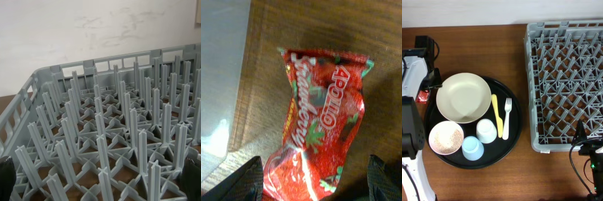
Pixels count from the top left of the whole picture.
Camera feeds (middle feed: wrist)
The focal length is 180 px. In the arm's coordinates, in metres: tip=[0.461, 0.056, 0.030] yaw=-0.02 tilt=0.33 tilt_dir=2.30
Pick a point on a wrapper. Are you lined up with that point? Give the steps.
Wrapper: at (321, 123)
Spot straight below the gripper: (314, 165)
Offset right in the image ≈ 0.003 m
Offset up in the image ≈ 0.023 m
Image right, in the arm's axes = (cos(yaw), sin(yaw)) = (cos(-0.02), sin(-0.02)) = (1.000, -0.020)
Image up, in the arm's axes = (-sin(yaw), cos(yaw)) = (0.020, 1.000)
Move = offset right × image right + offset up × image up = 0.003 × (1.000, -0.020) + 0.023 × (0.020, 1.000) = (0.003, 0.023) m
Goal = tip + move = (0.461, 0.056) + (0.003, 0.023) = (0.464, 0.079) m
Distance to move = √(0.003² + 0.023²) = 0.023 m
Lined up (within 0.02 m)? 0.023 ≥ 0.02, so no
